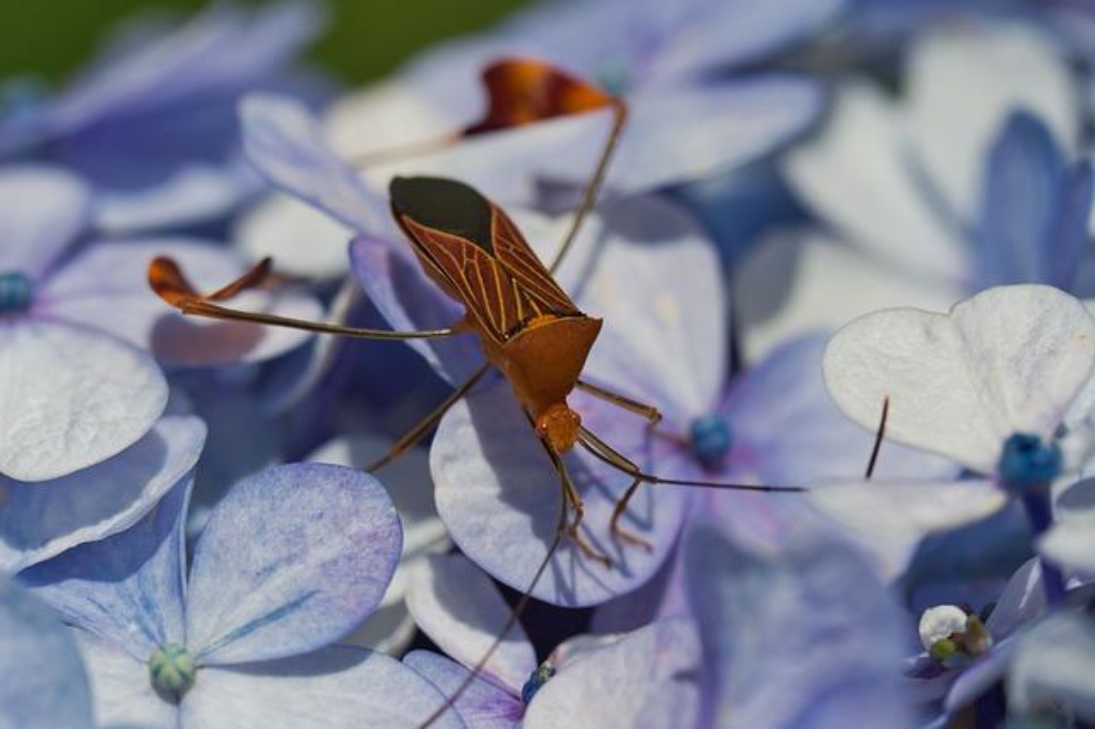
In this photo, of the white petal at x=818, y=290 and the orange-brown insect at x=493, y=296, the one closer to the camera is the orange-brown insect.
